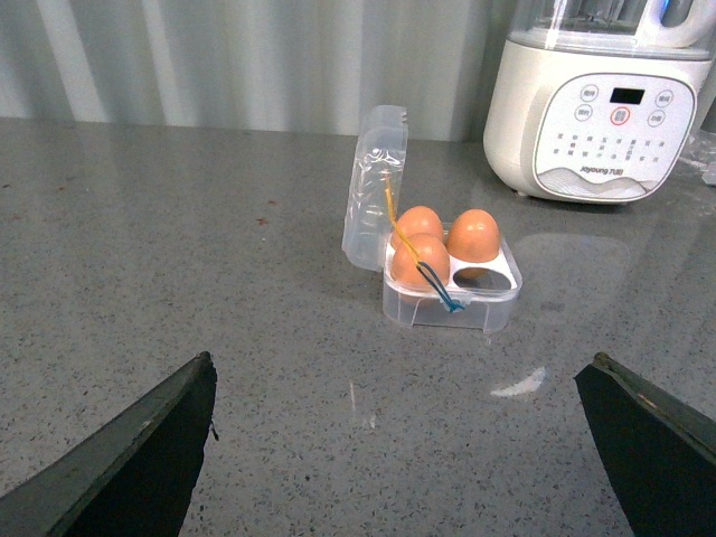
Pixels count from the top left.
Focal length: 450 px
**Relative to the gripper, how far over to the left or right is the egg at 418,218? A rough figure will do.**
right 4 cm

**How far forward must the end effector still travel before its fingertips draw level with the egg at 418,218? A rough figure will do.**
roughly 25 cm

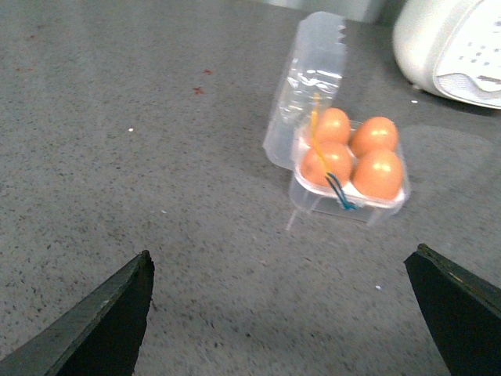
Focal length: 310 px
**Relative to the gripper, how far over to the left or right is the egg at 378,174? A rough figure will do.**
right 10 cm

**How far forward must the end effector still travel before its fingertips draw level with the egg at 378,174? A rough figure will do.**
roughly 15 cm

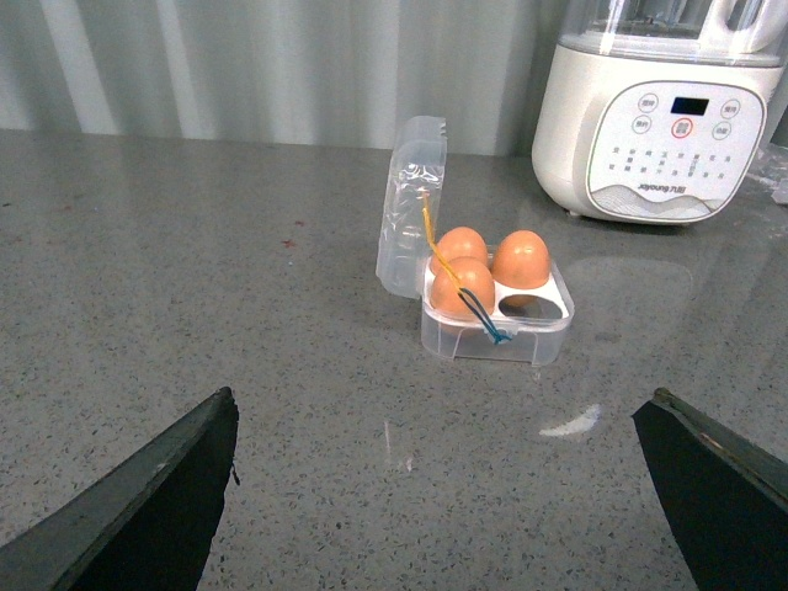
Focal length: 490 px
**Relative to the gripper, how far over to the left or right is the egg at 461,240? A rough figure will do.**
right 4 cm

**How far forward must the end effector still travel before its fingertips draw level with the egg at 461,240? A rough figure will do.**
roughly 25 cm

